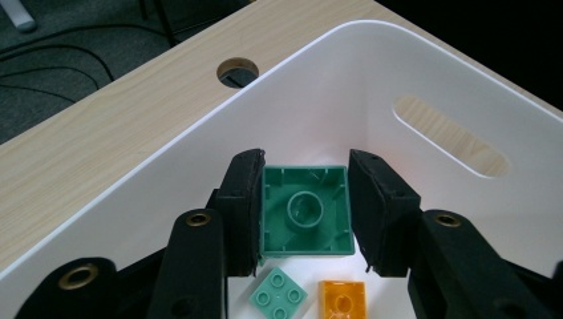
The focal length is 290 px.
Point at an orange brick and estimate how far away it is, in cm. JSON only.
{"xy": [341, 299], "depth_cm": 21.1}
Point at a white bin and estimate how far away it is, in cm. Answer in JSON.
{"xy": [371, 31], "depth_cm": 17.6}
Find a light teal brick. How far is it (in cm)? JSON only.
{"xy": [279, 295], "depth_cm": 21.0}
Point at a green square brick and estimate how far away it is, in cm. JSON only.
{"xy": [306, 213], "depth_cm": 9.6}
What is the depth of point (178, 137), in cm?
12.5
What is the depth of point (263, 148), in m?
0.20
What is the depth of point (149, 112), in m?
0.31
